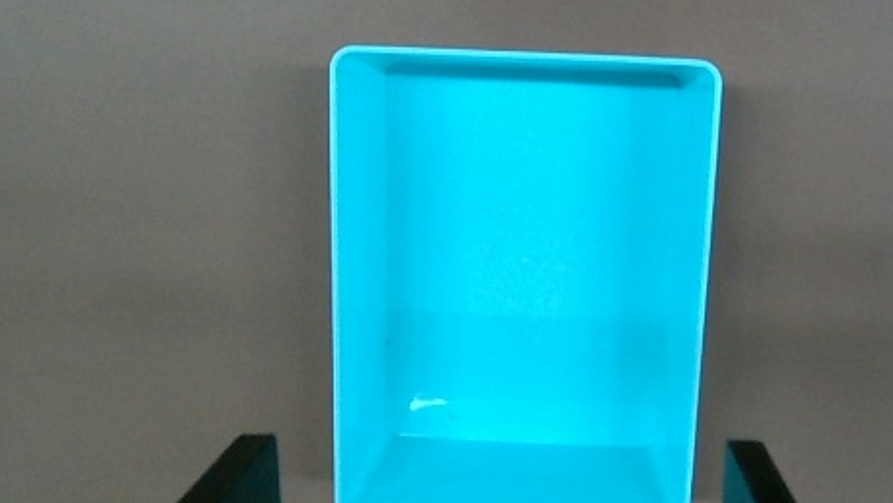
(1) What is the forward (approach-axis) distance from the jaw tips to the turquoise bin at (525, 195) in m? Number only.
Solution: 0.40
